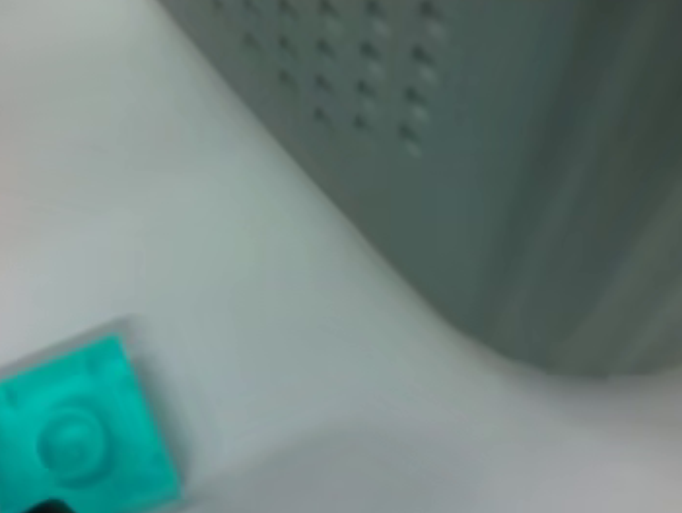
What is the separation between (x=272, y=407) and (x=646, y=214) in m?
0.10

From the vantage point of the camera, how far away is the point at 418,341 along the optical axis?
24.0 centimetres

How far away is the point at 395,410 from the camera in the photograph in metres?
0.23

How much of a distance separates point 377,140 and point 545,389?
2.64 inches

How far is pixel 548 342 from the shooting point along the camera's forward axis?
207 mm

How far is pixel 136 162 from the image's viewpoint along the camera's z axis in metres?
0.25

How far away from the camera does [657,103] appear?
0.14 metres

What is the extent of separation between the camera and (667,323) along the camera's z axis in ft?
0.64

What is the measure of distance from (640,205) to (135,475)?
0.359ft

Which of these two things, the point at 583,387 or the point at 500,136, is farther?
the point at 583,387

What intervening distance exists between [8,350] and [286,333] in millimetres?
56

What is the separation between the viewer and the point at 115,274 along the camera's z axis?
0.24 meters

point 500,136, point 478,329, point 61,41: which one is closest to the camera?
point 500,136

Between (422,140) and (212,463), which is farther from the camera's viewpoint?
(212,463)

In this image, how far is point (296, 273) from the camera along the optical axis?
0.24m

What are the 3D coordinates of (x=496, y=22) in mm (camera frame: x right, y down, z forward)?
(19, -29, 148)

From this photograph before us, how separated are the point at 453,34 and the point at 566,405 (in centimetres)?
10.2

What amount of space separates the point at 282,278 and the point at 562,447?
0.06 meters

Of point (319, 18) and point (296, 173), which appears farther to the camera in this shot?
point (296, 173)

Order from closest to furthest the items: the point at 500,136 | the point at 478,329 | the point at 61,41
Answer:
1. the point at 500,136
2. the point at 478,329
3. the point at 61,41

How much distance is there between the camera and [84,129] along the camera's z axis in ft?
0.84

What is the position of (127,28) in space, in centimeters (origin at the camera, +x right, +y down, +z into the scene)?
(-5.0, -5.3, 27.0)

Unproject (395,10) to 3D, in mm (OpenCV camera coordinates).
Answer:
(8, -35, 167)
